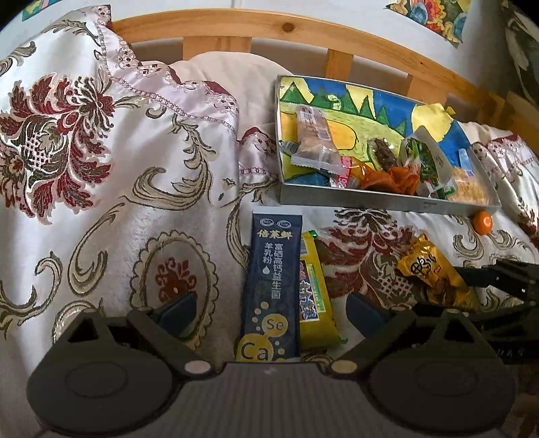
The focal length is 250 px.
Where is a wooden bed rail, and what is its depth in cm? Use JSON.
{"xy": [286, 26], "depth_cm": 31.7}
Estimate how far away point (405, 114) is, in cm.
39.0
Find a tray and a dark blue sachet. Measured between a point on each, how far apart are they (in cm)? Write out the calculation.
Tray: pixel (387, 199), depth ≈ 25.7 cm
Dark blue sachet: pixel (274, 269), depth ≈ 18.1 cm
Gap across the image ≈ 14.3 cm
Depth gap = 25.7 − 18.1 = 7.6 cm
Total distance = √(gap across the image² + depth gap²) = √(14.3² + 7.6²) = 16.2 cm
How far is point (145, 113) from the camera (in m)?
0.234
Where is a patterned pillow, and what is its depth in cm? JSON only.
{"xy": [84, 118], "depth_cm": 17.8}
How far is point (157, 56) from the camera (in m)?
0.327
